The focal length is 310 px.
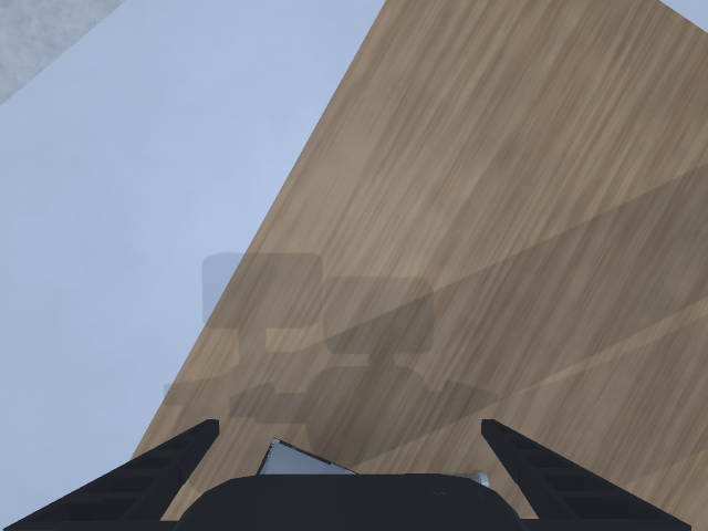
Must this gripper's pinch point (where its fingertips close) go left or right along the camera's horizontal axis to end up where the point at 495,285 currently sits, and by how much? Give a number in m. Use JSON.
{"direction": "right", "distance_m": 0.087}

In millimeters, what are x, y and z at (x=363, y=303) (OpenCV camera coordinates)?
(6, 23, 186)

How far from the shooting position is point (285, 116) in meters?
0.180

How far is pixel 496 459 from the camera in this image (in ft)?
0.638

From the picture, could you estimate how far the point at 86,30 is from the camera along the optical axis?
3.294 feet

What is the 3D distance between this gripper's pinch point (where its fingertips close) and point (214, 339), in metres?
0.104

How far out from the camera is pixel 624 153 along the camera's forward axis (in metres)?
0.192

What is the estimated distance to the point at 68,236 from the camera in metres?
0.175

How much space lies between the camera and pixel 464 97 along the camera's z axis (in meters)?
0.185

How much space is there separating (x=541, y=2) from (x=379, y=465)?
11.56 inches

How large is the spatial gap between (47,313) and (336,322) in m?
0.163

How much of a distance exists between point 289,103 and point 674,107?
23.5 centimetres

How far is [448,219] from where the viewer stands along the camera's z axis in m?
0.187

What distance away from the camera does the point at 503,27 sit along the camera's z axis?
185mm

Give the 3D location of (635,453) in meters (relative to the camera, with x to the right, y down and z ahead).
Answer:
(0.180, 0.120, 0.200)

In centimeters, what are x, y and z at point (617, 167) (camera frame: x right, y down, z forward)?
(16.2, -6.0, 19.2)

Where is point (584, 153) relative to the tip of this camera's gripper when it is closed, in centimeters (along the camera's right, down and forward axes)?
(14.2, -12.9, 7.2)

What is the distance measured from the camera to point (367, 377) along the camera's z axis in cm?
18.8

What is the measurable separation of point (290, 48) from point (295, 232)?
105 mm

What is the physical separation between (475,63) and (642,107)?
0.108 meters

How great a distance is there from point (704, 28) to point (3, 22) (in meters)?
1.665
